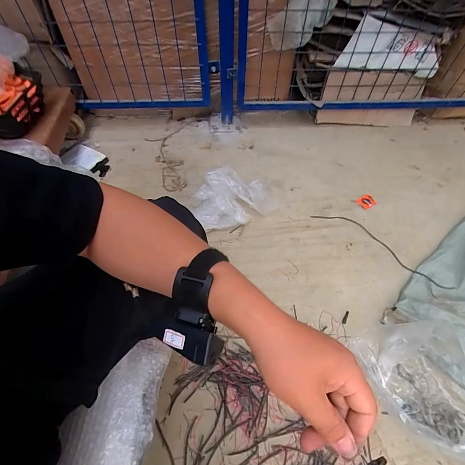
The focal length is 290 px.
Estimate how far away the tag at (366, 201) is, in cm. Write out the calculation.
Edges: (358, 205), (371, 196)
True span: about 5.6 cm
Span in pixels = sqrt((371 - 358)^2 + (205 - 196)^2) = 16 px
Depth = focal length * true span / span in pixels = 290 * 5.6 / 16 = 101.5 cm
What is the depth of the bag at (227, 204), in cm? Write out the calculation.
Edges: (194, 198), (273, 198)
True span: about 26.1 cm
Span in pixels = 273 - 194 = 79 px
Depth = focal length * true span / span in pixels = 290 * 26.1 / 79 = 95.8 cm
